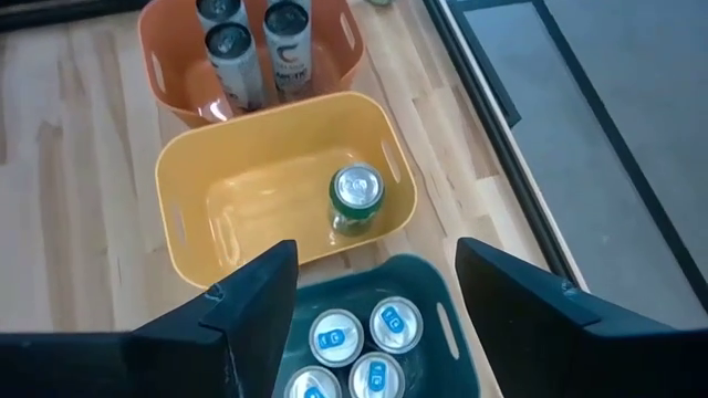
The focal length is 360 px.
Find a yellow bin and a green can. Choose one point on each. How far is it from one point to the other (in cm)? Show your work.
Yellow bin: pixel (247, 169), depth ≈ 51.6 cm
Green can: pixel (357, 189), depth ≈ 40.0 cm
Gap in the image plane ≈ 15.9 cm
Depth gap = 51.6 − 40.0 = 11.6 cm
Total distance = √(gap in the image plane² + depth gap²) = √(15.9² + 11.6²) = 19.7 cm
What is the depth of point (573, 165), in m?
1.53
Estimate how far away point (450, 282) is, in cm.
49.7
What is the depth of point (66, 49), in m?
0.57
